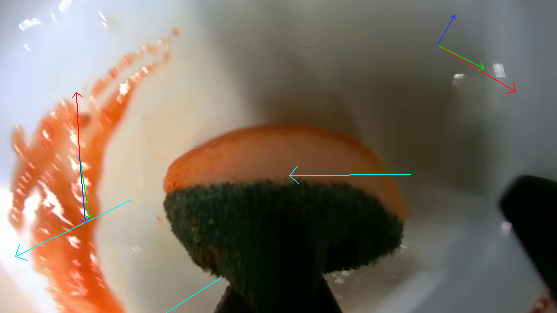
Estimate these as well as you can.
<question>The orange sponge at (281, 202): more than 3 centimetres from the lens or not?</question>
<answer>yes</answer>
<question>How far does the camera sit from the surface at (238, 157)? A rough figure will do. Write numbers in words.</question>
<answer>eight centimetres</answer>
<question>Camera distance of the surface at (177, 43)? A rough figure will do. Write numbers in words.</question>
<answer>eight centimetres</answer>
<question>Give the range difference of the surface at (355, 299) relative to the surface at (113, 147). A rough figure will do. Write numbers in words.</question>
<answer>four centimetres</answer>
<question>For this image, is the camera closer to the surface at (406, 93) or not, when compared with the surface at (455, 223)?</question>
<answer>yes</answer>
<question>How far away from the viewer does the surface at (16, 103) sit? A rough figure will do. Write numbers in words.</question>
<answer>seven centimetres</answer>
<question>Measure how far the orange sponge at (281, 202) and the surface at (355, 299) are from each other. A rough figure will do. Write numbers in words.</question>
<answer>seven centimetres</answer>
